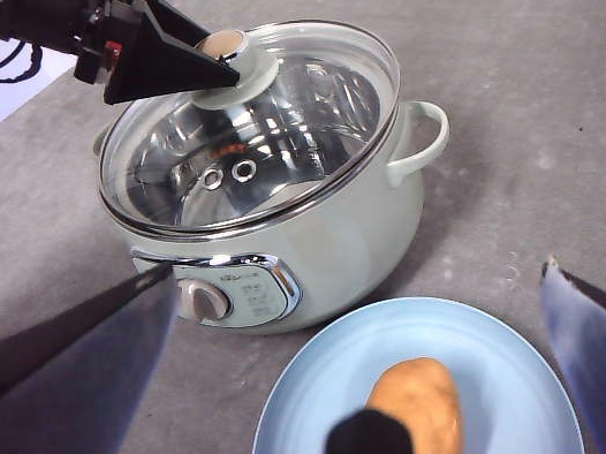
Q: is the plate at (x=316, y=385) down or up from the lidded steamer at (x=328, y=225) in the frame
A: Down.
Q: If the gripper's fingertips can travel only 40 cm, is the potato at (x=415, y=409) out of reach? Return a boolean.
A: False
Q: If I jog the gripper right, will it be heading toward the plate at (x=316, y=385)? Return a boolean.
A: False
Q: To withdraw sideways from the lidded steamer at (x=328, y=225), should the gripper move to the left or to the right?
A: Right.
